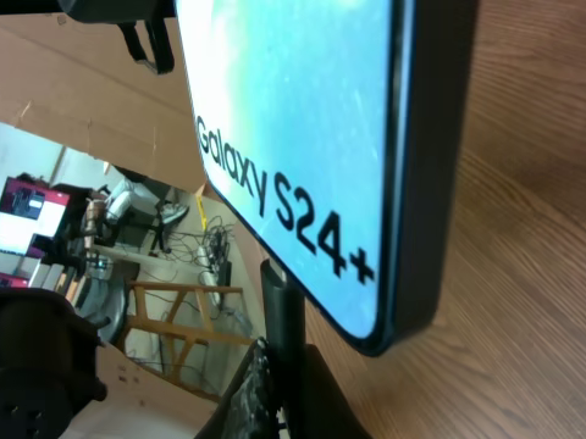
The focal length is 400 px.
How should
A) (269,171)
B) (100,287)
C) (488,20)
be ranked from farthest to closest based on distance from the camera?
(100,287) → (488,20) → (269,171)

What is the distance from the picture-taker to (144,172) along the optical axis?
752 millimetres

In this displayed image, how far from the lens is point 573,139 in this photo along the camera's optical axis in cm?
37.7

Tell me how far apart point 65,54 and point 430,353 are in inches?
26.26

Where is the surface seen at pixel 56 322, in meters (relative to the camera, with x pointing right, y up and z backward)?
(-0.169, -0.074, -0.283)

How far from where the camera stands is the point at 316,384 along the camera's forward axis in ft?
0.23

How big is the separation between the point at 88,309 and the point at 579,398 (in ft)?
7.30

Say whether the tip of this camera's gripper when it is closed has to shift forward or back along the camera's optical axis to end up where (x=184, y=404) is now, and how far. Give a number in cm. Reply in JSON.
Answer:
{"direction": "forward", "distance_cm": 25.0}

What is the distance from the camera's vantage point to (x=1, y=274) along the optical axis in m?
2.55

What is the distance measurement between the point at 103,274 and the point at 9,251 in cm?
72.6

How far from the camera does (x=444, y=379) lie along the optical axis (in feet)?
1.35

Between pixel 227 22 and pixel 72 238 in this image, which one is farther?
pixel 72 238

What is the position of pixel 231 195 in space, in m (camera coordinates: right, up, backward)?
(-0.013, 0.005, -0.083)

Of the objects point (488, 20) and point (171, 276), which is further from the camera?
point (171, 276)

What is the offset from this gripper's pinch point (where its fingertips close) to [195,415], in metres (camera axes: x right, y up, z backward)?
(-0.085, -0.137, -0.251)

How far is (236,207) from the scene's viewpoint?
0.08 m

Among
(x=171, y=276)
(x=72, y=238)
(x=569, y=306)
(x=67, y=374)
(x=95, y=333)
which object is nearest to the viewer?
(x=67, y=374)

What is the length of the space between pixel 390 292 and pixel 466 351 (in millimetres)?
420

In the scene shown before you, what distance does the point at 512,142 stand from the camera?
1.405 ft

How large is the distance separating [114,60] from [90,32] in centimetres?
4.9

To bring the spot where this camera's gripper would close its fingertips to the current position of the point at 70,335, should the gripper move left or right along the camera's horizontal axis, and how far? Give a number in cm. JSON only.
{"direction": "left", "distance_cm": 16.4}

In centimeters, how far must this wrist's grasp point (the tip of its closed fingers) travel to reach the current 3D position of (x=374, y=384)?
43.3

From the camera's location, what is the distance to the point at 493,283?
0.40 meters

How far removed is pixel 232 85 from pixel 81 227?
2557 millimetres

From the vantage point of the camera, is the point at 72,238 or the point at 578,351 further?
the point at 72,238

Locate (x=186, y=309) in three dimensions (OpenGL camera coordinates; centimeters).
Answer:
(-63.3, -53.2, -235.1)

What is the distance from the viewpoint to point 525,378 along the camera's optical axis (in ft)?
1.16
